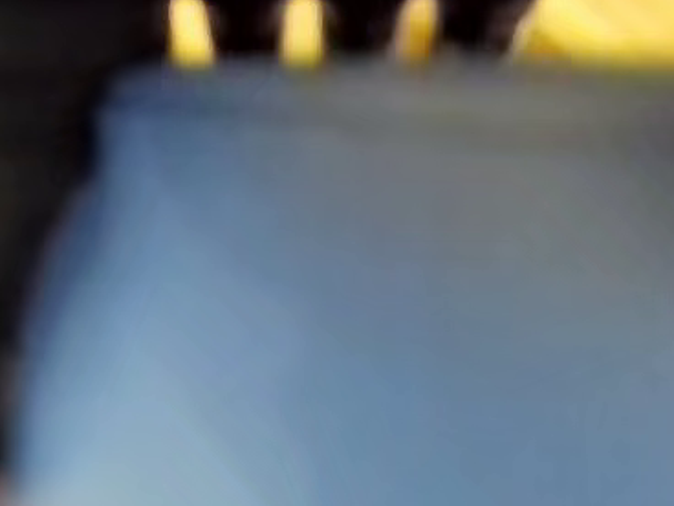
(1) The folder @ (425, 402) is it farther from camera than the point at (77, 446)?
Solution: No.
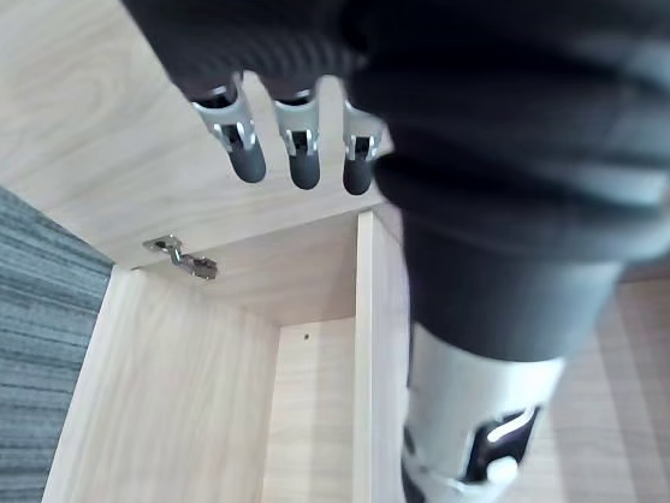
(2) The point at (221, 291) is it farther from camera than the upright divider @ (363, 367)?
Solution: Yes.
